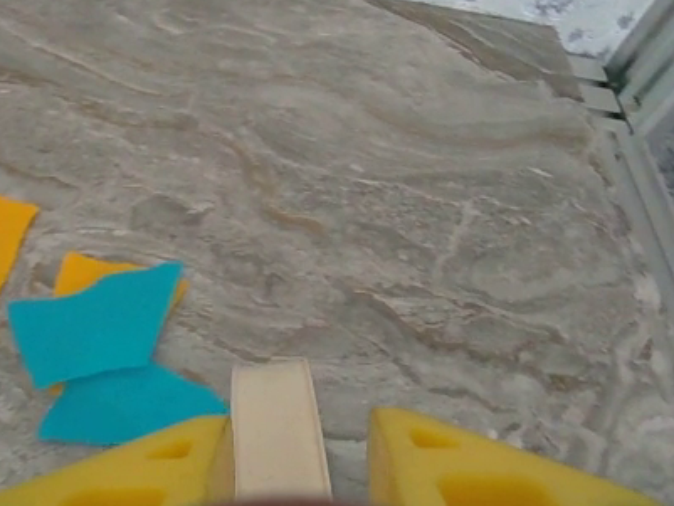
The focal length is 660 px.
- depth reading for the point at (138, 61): 331 millimeters
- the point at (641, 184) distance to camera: 400 millimeters
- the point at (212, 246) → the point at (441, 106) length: 165 millimeters
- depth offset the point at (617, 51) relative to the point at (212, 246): 182 millimeters
